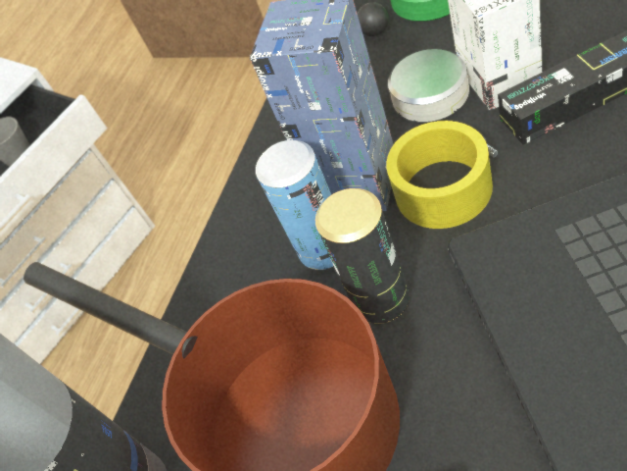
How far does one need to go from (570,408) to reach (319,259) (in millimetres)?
257

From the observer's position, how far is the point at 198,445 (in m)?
0.57

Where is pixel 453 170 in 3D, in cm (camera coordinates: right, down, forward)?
(14.2, -6.6, 72.1)

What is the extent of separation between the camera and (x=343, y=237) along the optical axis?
0.54 metres

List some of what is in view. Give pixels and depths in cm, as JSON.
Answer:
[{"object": "box", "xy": [325, 90], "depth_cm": 59.3}, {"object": "can", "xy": [363, 253], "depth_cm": 55.2}]

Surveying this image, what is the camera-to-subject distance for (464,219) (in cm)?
67.5

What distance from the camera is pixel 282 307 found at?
0.61 metres

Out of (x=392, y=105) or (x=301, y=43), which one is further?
(x=392, y=105)

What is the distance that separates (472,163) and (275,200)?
21.7cm

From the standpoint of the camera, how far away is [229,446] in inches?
23.81

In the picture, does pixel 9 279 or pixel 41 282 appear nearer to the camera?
pixel 41 282

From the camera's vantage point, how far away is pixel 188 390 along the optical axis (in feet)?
1.91

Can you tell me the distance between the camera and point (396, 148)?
694mm

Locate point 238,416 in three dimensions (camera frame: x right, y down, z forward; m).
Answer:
(-0.065, 0.158, 0.619)

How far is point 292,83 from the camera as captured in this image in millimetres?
595

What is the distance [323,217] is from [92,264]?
1359 millimetres

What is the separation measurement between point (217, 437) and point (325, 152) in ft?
0.89

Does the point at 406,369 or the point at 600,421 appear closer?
the point at 600,421
